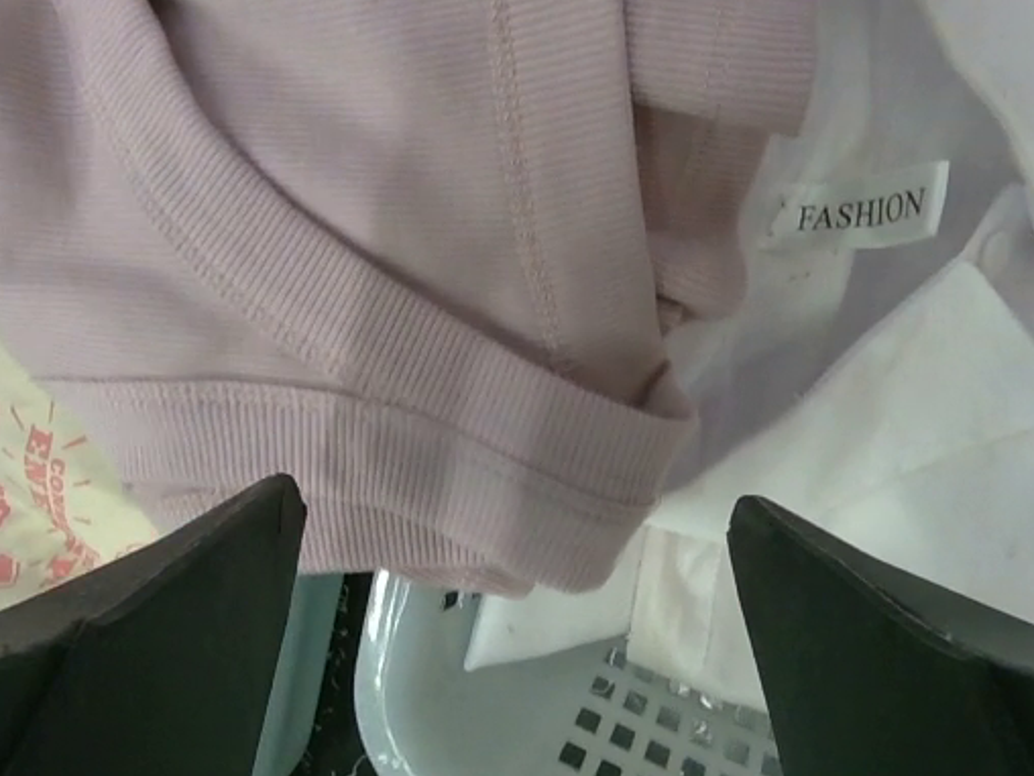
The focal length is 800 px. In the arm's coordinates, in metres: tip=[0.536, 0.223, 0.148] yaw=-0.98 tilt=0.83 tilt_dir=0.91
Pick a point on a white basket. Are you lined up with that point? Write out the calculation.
White basket: pixel (575, 768)
Spot straight below the gripper: (525, 498)
Gap right in the picture ≈ -0.001 m
Gap up in the picture ≈ -0.080 m
Picture right, in the arm's axes = (cos(yaw), sin(yaw)) = (cos(-0.98), sin(-0.98)) = (0.557, -0.830)
Picture up, in the arm's axes = (-sin(yaw), cos(yaw)) = (0.830, 0.557)
Move = gap right × picture right + gap up × picture up = -0.001 × (0.557, -0.830) + (-0.080) × (0.830, 0.557) = (-0.067, -0.044) m
New position = tip + move = (0.536, 0.223) + (-0.067, -0.044) = (0.469, 0.179) m
Distance to move = √((-0.067)² + (-0.044)²) = 0.080 m
Lined up (within 0.02 m)? 0.080 ≥ 0.02, so no
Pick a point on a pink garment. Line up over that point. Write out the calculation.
Pink garment: pixel (285, 182)
Spot straight below the gripper: (525, 498)
Gap right in the picture ≈ -0.042 m
Gap up in the picture ≈ 0.062 m
Picture right, in the arm's axes = (cos(yaw), sin(yaw)) = (cos(-0.98), sin(-0.98)) = (0.557, -0.830)
Picture up, in the arm's axes = (-sin(yaw), cos(yaw)) = (0.830, 0.557)
Move = gap right × picture right + gap up × picture up = -0.042 × (0.557, -0.830) + 0.062 × (0.830, 0.557) = (0.028, 0.069) m
New position = tip + move = (0.536, 0.223) + (0.028, 0.069) = (0.564, 0.292) m
Distance to move = √(0.028² + 0.069²) = 0.074 m
Already lined up (within 0.02 m)? 0.074 ≥ 0.02, so no
